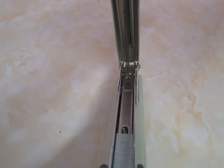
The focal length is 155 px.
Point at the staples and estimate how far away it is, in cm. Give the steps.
Location: (122, 162)
Endpoints: (112, 162), (133, 162)
Size in the image = 133 - 112 = 21 px
True size ≈ 1.1 cm
Distance = focal length * true size / size in the image = 155 * 1.1 / 21 = 8.1 cm
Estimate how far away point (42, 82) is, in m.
0.188
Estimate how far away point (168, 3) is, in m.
0.311
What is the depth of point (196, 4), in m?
0.322
